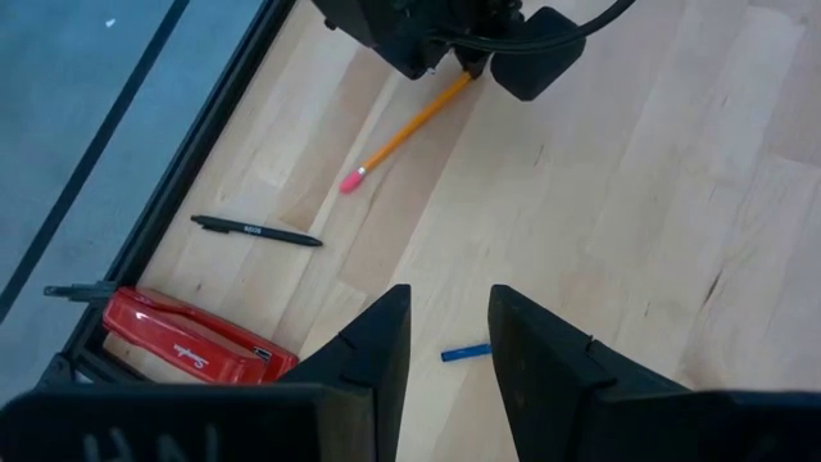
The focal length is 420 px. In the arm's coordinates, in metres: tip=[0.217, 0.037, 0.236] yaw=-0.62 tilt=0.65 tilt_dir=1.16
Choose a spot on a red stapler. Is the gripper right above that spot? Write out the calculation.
Red stapler: at (212, 348)
Spot straight below the gripper: (476, 340)
Gap right in the image ≈ -0.209 m
Gap up in the image ≈ -0.005 m
Image right, in the arm's axes = (cos(yaw), sin(yaw)) = (cos(-0.62), sin(-0.62)) = (0.814, -0.581)
Image up, in the arm's axes = (-sin(yaw), cos(yaw)) = (0.581, 0.814)
Move = gap right · image right + gap up · image up = -0.209 · (0.814, -0.581) + (-0.005) · (0.581, 0.814) = (-0.173, 0.117) m
Goal = tip + move = (0.217, 0.037) + (-0.173, 0.117) = (0.044, 0.154) m
Length of the move = √((-0.173)² + 0.117²) = 0.209 m
Lined up (within 0.02 m)? 0.209 ≥ 0.02, so no
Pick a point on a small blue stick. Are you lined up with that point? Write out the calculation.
Small blue stick: at (452, 354)
Spot straight below the gripper: (476, 340)
Gap right in the image ≈ -0.020 m
Gap up in the image ≈ -0.011 m
Image right, in the arm's axes = (cos(yaw), sin(yaw)) = (cos(-0.62), sin(-0.62)) = (0.814, -0.581)
Image up, in the arm's axes = (-sin(yaw), cos(yaw)) = (0.581, 0.814)
Move = gap right · image right + gap up · image up = -0.020 · (0.814, -0.581) + (-0.011) · (0.581, 0.814) = (-0.023, 0.003) m
Goal = tip + move = (0.217, 0.037) + (-0.023, 0.003) = (0.194, 0.040) m
Length of the move = √((-0.023)² + 0.003²) = 0.023 m
Lined up (within 0.02 m)? 0.023 ≥ 0.02, so no
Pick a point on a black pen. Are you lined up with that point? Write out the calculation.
Black pen: at (212, 223)
Spot straight below the gripper: (476, 340)
Gap right in the image ≈ -0.257 m
Gap up in the image ≈ 0.117 m
Image right, in the arm's axes = (cos(yaw), sin(yaw)) = (cos(-0.62), sin(-0.62)) = (0.814, -0.581)
Image up, in the arm's axes = (-sin(yaw), cos(yaw)) = (0.581, 0.814)
Move = gap right · image right + gap up · image up = -0.257 · (0.814, -0.581) + 0.117 · (0.581, 0.814) = (-0.141, 0.245) m
Goal = tip + move = (0.217, 0.037) + (-0.141, 0.245) = (0.076, 0.282) m
Length of the move = √((-0.141)² + 0.245²) = 0.283 m
Lined up (within 0.02 m)? 0.283 ≥ 0.02, so no
